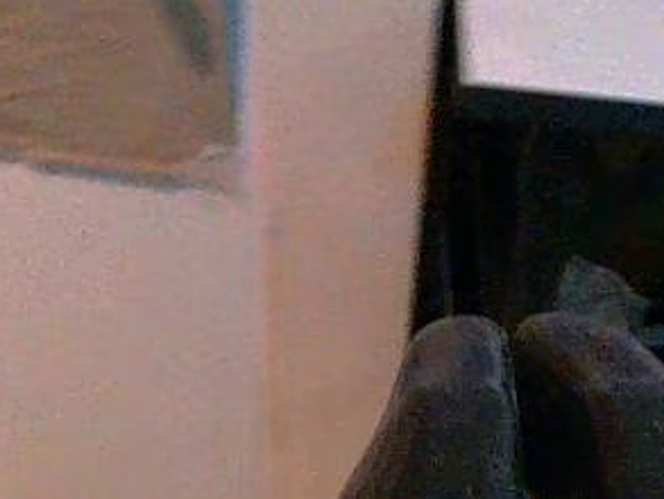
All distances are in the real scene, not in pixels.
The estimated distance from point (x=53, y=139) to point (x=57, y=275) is 10.1 cm.
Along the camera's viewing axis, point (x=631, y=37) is 44.9 cm out.
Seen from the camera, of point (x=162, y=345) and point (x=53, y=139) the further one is point (x=162, y=345).
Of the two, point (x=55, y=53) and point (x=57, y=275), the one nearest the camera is point (x=55, y=53).
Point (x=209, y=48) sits 49.0 cm from the camera.
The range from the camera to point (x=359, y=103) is 49.9 cm.
